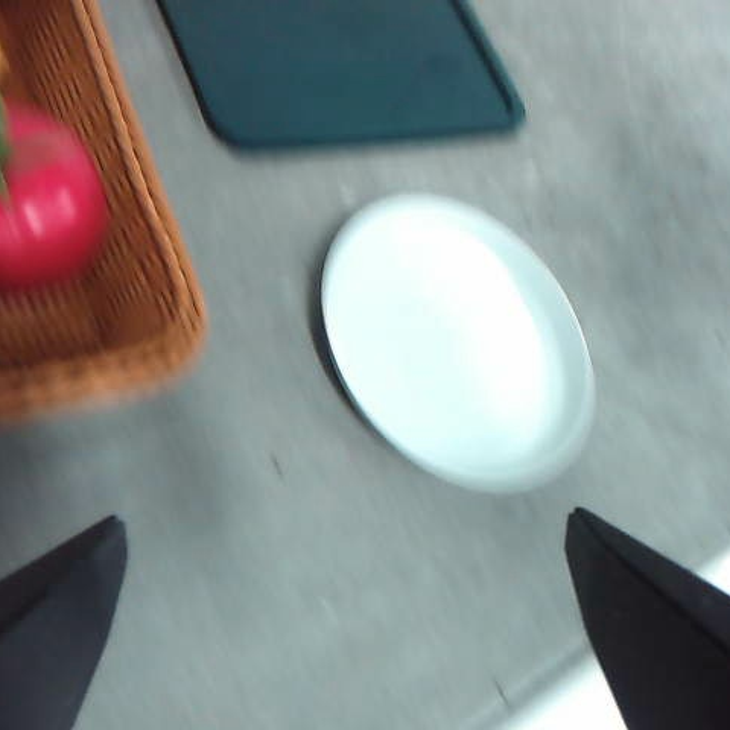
Tell me how wide the white plate at (457,341) is.
(a) 200 mm
(b) 381 mm
(a) 200 mm
